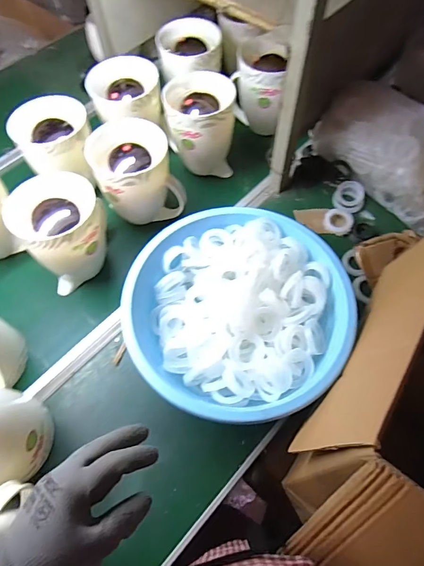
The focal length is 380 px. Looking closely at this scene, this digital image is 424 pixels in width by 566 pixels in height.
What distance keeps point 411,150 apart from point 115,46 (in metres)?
0.785

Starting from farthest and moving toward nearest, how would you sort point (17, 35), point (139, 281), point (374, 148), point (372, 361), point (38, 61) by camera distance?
1. point (17, 35)
2. point (38, 61)
3. point (374, 148)
4. point (139, 281)
5. point (372, 361)

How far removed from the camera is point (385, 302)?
60.7 centimetres

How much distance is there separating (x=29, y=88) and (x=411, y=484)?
1331mm

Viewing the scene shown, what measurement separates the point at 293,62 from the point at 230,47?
41.8 cm

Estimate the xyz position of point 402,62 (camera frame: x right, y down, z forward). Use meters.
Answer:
(0.522, -0.603, 1.030)

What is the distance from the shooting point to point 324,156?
0.907 meters

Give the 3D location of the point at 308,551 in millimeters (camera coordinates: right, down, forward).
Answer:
(106, 296, 415)

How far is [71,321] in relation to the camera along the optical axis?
0.882 m

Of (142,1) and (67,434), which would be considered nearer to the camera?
(67,434)

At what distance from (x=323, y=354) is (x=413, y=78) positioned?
0.852 metres

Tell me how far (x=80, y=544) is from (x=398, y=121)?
88.4 centimetres

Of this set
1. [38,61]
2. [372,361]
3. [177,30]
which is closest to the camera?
[372,361]

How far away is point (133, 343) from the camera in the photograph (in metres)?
0.580

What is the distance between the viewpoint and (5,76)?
109.1 centimetres

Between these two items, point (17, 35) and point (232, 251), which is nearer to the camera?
point (232, 251)

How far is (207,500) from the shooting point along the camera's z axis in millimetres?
598

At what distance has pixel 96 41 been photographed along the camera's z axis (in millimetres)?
1034

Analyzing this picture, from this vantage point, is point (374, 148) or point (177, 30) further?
point (177, 30)

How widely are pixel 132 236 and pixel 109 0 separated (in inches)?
22.63

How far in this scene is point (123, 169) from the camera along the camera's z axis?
776mm

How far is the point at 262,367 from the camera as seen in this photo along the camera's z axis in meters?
0.581

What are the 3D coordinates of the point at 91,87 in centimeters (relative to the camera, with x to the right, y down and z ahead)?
(-26.3, -42.7, 81.9)
